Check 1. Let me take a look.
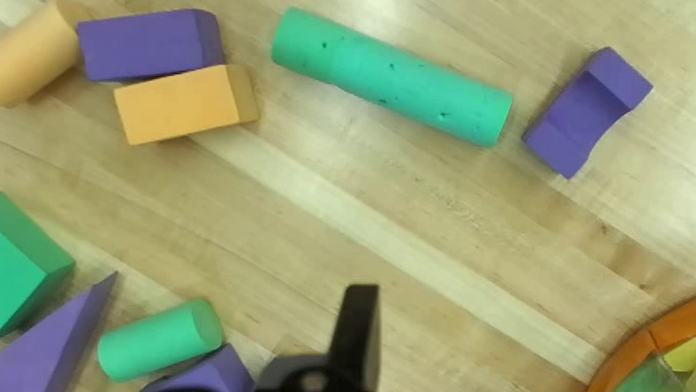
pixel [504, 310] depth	47.8 cm
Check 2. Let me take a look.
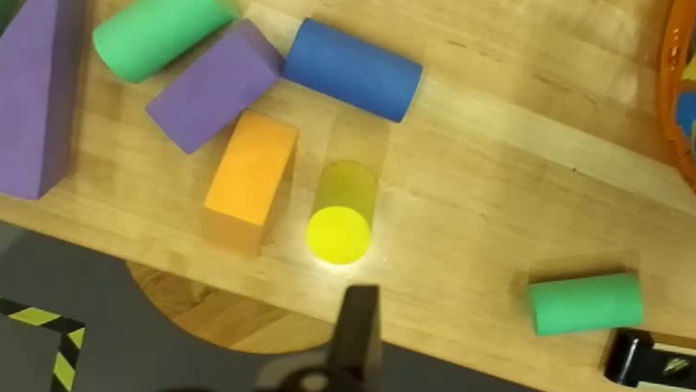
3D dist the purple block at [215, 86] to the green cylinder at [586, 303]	27.3 cm
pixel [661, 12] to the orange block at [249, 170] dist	27.0 cm
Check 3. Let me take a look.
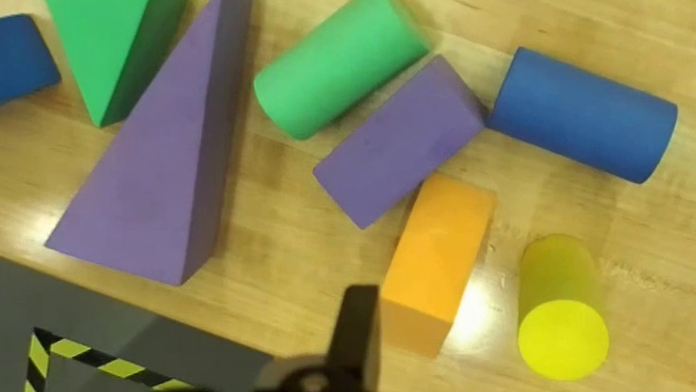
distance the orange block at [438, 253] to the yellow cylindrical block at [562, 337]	7.3 cm
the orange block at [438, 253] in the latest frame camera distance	31.8 cm
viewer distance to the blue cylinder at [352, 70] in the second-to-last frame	40.1 cm
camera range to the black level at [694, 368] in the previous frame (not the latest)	48.3 cm
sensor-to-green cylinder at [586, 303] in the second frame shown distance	45.1 cm
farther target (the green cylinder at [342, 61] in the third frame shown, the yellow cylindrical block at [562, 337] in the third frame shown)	The green cylinder
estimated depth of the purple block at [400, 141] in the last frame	31.2 cm
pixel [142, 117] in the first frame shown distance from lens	47.8 cm
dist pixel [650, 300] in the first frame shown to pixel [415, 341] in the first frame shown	16.8 cm
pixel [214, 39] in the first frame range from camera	48.4 cm
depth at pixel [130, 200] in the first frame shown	52.1 cm
